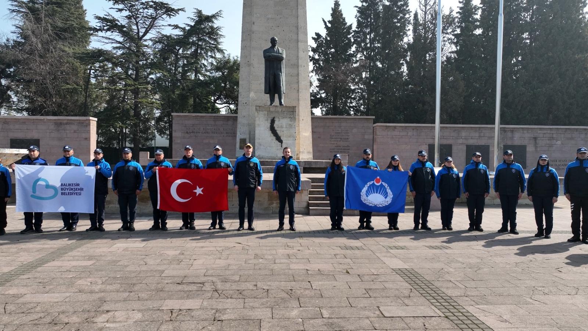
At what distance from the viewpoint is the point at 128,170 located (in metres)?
7.92

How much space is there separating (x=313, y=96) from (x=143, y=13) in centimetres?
1706

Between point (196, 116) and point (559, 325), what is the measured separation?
21.7 meters

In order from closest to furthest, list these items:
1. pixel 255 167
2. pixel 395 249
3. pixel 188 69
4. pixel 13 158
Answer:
1. pixel 395 249
2. pixel 255 167
3. pixel 13 158
4. pixel 188 69

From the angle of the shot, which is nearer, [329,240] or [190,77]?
[329,240]

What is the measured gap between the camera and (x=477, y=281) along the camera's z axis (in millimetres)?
4703

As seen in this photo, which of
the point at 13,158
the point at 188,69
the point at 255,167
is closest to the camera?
the point at 255,167

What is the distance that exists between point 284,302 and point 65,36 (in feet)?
125

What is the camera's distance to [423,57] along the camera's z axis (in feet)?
121

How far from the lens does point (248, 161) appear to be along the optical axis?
8.13m

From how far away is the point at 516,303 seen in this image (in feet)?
13.0

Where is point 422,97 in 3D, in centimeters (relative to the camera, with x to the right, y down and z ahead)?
(1188, -629, 3538)

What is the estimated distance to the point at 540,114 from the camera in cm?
3181

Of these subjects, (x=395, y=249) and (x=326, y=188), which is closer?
(x=395, y=249)

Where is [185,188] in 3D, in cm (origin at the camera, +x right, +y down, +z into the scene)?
(-236, 51, 832)

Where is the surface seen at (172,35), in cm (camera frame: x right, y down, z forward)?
(-1051, -1128, 3312)

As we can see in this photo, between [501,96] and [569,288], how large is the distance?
34.7 metres

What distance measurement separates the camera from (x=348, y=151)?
23547mm

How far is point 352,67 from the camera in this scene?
1439 inches

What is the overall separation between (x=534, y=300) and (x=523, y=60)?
3589 centimetres

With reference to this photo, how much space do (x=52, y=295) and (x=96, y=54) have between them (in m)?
29.8

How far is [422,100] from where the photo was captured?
1399 inches

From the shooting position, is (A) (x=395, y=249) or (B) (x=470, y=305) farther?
(A) (x=395, y=249)
